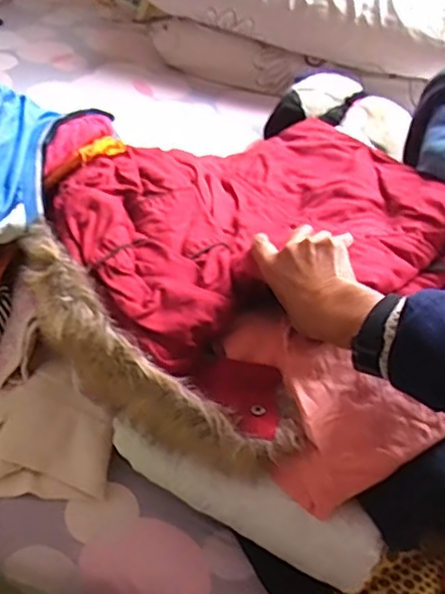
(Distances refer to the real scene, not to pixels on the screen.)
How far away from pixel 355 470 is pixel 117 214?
328mm

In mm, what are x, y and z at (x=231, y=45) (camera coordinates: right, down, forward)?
(18, -497, 1187)

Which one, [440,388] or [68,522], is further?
[68,522]

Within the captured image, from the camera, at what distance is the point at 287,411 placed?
54.5 centimetres

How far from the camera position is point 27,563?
0.599 metres

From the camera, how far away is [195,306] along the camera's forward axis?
571 mm

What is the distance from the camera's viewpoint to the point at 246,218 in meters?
0.683

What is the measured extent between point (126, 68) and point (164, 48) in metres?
0.089

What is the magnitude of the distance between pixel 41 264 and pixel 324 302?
278mm

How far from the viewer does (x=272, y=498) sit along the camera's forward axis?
53.7 cm

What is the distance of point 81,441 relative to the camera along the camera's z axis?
2.086 ft

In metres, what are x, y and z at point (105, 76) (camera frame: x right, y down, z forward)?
(-0.234, -0.442, 1.192)

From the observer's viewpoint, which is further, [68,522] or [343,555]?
[68,522]

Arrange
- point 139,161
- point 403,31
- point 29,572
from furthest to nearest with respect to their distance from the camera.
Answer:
point 403,31 > point 139,161 > point 29,572

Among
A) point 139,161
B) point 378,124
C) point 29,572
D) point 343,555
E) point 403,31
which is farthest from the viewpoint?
point 403,31

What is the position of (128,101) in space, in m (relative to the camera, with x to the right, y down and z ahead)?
(-0.186, -0.386, 1.174)

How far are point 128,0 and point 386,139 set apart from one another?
78.6 centimetres

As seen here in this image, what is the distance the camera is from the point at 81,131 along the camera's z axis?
2.193ft

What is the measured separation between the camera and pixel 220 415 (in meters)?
0.536

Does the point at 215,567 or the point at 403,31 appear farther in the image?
the point at 403,31

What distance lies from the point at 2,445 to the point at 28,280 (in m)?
0.183

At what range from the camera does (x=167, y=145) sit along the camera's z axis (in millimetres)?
1132

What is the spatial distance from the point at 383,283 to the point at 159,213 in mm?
243
